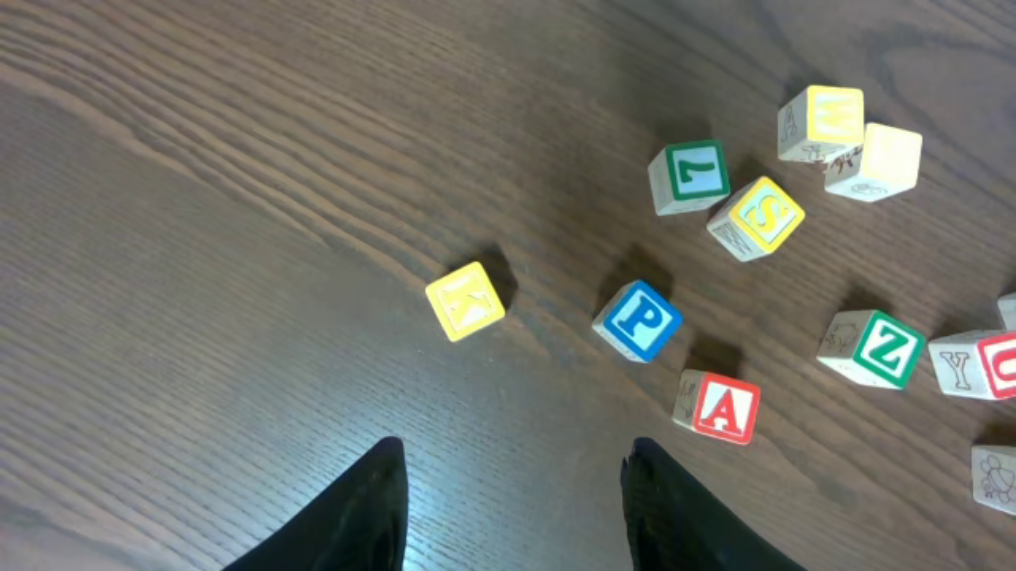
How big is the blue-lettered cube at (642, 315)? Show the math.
True size ≈ 3.3 cm
Endpoints: (615, 348), (660, 296)
Size in the image = √((660 - 615)² + (348 - 296)²) = 69 px
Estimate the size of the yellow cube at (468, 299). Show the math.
True size ≈ 3.1 cm
Endpoints: (436, 315), (493, 287)
Size in the image = √((493 - 436)² + (315 - 287)²) = 64 px
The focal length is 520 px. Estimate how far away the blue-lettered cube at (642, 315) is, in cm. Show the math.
Distance = focal length · true size / size in the image = 520 · 3.3 / 69 = 24.9 cm
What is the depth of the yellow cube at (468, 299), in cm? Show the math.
Distance = focal length · true size / size in the image = 520 · 3.1 / 64 = 25.2 cm
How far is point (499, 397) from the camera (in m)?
0.275
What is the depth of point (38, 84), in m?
0.286
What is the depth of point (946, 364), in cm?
27.4
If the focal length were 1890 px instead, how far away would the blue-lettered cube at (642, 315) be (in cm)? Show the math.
Distance = focal length · true size / size in the image = 1890 · 3.3 / 69 = 90.4 cm
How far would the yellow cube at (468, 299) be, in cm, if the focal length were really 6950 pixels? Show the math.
Distance = focal length · true size / size in the image = 6950 · 3.1 / 64 = 336.6 cm
